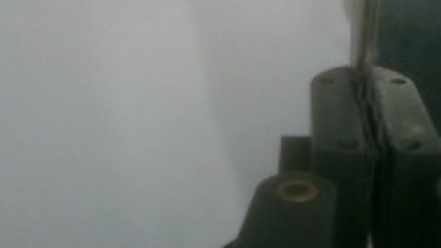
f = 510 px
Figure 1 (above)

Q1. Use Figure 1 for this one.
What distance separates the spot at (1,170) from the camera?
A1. 17.9 centimeters

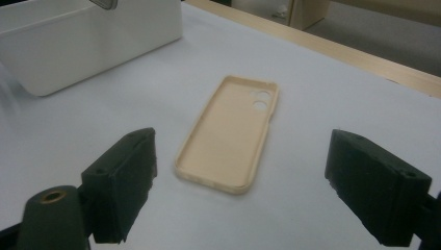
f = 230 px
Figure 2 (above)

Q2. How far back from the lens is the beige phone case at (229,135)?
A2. 26.0 centimeters

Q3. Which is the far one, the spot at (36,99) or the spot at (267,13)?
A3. the spot at (267,13)

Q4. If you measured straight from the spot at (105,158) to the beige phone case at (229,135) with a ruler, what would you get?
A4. 19.4 centimeters

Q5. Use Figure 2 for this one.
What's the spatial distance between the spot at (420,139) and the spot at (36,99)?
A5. 48.6 centimeters

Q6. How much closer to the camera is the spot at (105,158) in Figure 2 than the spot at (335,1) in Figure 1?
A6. 11.6 centimeters

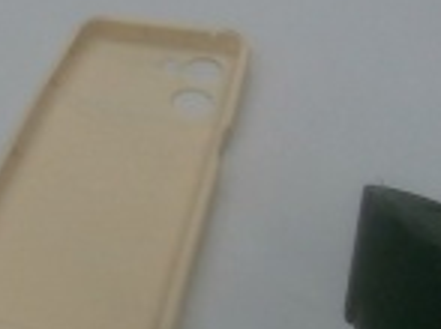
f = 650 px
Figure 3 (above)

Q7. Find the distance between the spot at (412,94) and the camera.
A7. 29.1 centimeters

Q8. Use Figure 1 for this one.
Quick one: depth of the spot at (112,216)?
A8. 17.5 centimeters

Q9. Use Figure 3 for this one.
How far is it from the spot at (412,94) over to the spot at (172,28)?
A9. 10.6 centimeters

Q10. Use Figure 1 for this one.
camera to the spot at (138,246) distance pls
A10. 17.3 centimeters

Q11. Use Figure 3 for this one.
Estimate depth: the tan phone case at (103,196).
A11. 24.6 centimeters

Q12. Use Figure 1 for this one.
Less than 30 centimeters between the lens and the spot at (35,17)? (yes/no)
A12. yes

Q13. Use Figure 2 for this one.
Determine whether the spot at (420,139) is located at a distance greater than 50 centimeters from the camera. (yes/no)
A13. no

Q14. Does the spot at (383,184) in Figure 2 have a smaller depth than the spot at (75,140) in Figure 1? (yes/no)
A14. yes

